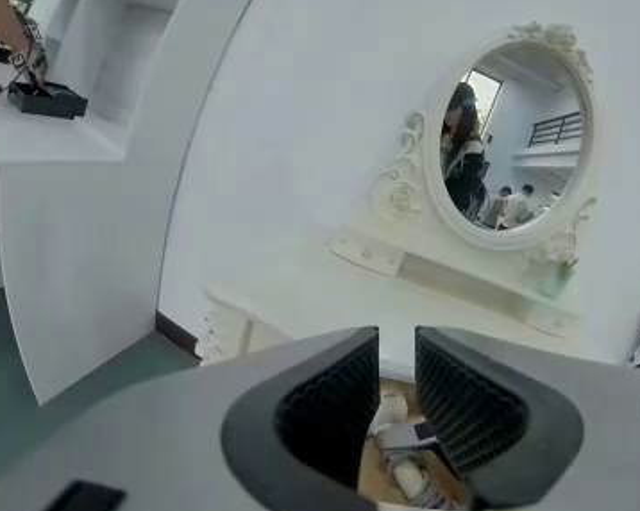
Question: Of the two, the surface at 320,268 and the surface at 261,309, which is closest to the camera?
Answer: The surface at 261,309

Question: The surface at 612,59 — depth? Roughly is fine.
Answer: 14 inches

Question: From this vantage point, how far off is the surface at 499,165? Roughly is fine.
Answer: 23 inches

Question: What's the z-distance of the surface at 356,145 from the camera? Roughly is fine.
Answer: 27 inches

